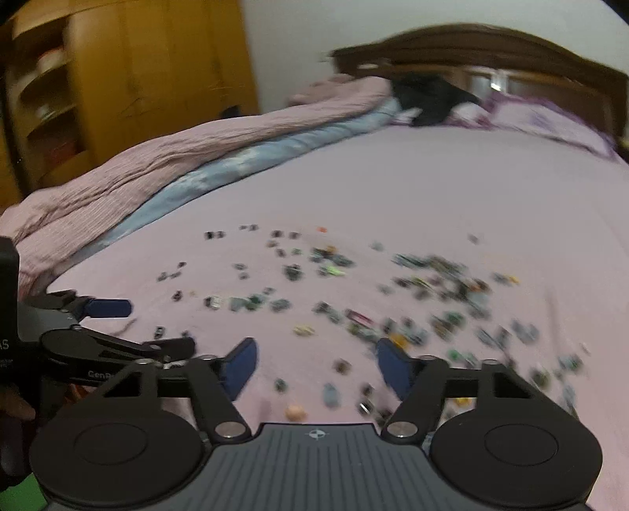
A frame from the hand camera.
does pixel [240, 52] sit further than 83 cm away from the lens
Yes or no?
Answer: Yes
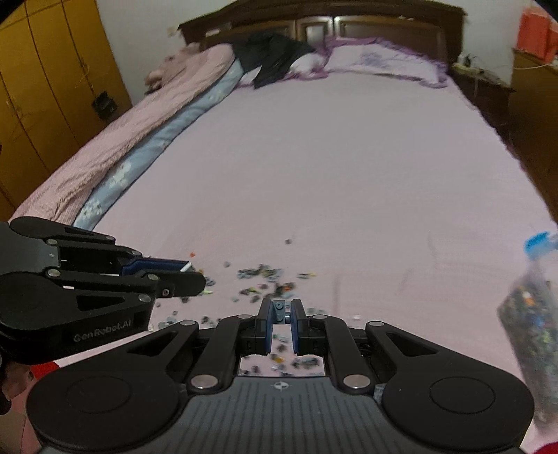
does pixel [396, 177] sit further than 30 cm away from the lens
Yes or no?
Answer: Yes
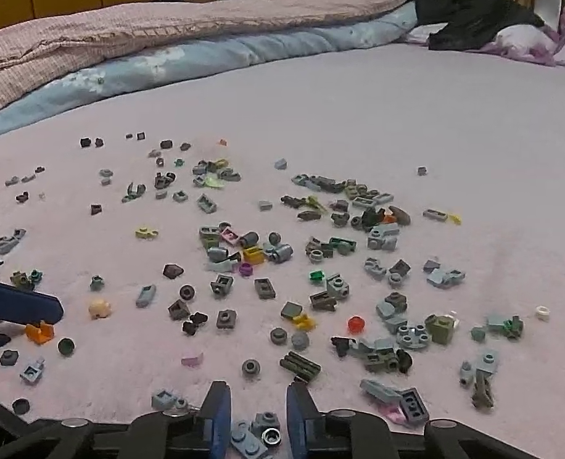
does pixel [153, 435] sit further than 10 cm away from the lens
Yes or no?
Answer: No
